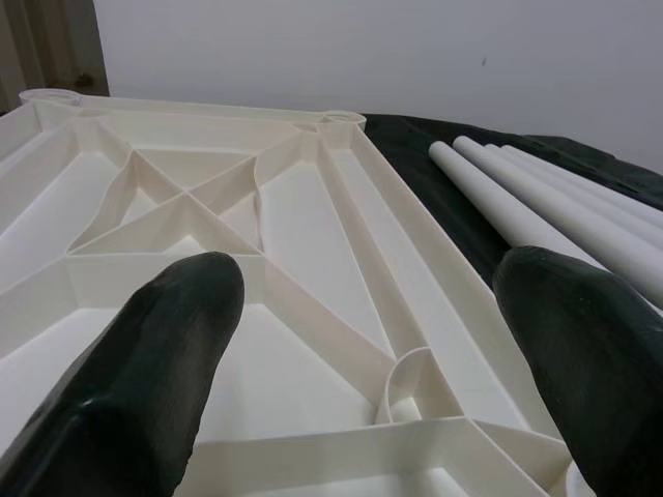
Determine whether the point at (319, 414) is positioned at a distance of less than 12 cm from the camera. Write 1 for yes and 0 for no.
Answer:
0
Determine whether the point at (195, 375) is positioned at a distance of less than 4 cm from the camera. Write 1 for yes and 0 for no.
Answer:
0
Determine whether the point at (327, 264) is positioned at a distance of less than 18 cm from the camera. Write 1 for yes and 0 for no.
Answer:
0
